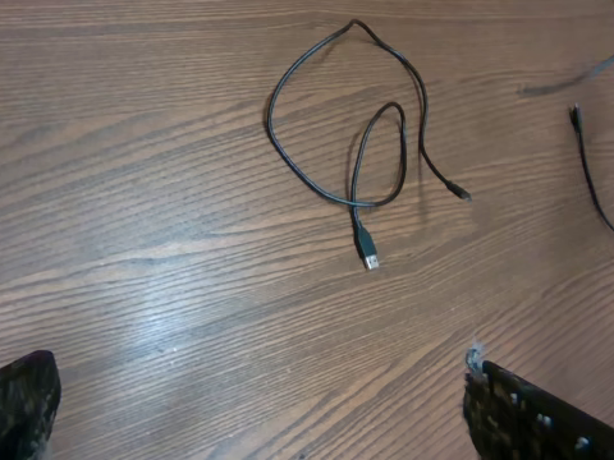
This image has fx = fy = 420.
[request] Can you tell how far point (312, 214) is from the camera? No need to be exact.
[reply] 41 cm
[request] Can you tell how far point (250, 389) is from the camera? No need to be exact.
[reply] 34 cm
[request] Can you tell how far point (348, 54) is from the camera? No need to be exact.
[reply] 48 cm
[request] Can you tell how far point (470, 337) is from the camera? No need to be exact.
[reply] 45 cm
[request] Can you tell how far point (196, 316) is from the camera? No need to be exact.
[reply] 33 cm
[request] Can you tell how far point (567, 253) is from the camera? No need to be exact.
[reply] 55 cm
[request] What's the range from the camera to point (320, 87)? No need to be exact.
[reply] 45 cm
